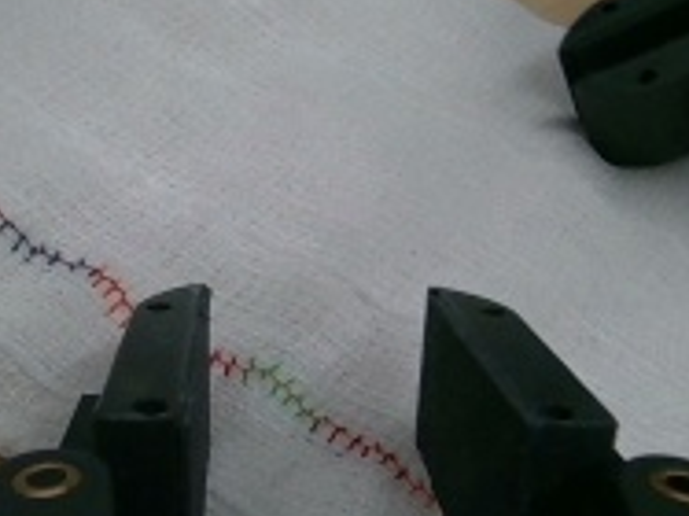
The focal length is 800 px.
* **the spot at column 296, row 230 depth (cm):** 13
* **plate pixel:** not in this picture
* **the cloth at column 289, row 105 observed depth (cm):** 15
